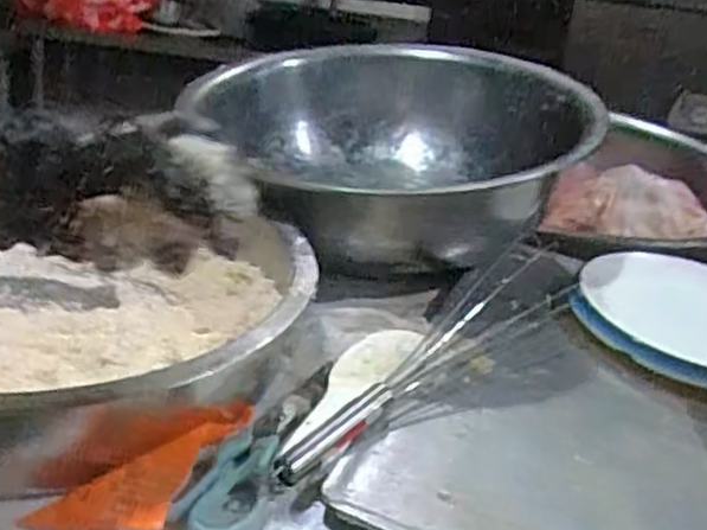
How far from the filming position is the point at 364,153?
1.00 metres

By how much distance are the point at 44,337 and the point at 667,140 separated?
110.1 centimetres

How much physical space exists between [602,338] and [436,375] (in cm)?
17.3

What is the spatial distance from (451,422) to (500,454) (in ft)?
0.14

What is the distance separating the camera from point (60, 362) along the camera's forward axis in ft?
1.93

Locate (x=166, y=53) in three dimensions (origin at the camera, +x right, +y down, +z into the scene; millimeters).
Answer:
(-479, -540, 2138)

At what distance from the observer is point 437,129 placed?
1010 mm

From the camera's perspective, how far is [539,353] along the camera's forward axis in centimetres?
66.8

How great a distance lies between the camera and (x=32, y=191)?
38.9cm

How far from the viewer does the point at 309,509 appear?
1.588 feet

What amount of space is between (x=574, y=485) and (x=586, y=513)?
0.076ft

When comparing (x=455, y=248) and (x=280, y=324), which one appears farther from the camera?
(x=455, y=248)

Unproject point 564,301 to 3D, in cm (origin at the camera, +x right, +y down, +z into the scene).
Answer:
(17.9, 3.1, 70.6)

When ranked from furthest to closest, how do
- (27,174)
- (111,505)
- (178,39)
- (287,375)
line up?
(178,39), (287,375), (111,505), (27,174)

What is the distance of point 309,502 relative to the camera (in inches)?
19.20

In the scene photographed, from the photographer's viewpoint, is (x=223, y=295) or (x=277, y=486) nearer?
(x=277, y=486)

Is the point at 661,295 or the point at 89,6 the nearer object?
the point at 661,295

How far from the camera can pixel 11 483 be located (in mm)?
476

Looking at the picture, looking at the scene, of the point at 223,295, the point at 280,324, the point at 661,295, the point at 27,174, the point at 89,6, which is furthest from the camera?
the point at 89,6

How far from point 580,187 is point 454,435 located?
0.60 m

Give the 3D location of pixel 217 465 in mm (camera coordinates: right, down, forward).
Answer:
(-81, 119, 496)

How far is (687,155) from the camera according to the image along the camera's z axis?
1.39 m

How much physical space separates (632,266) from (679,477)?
28.8 centimetres
